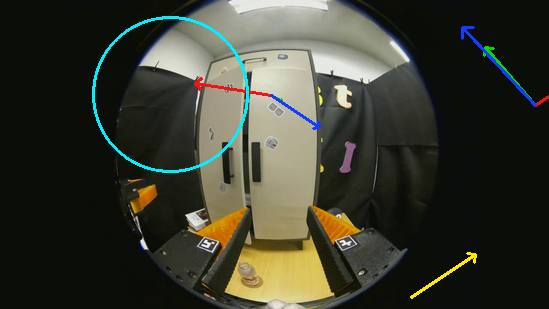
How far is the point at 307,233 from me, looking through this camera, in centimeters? approximately 44.8 cm
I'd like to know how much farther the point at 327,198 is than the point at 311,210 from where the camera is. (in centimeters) approximately 84.1 cm
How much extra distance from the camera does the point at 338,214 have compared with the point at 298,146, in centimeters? approximately 12.9 cm
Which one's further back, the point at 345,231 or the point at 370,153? the point at 370,153
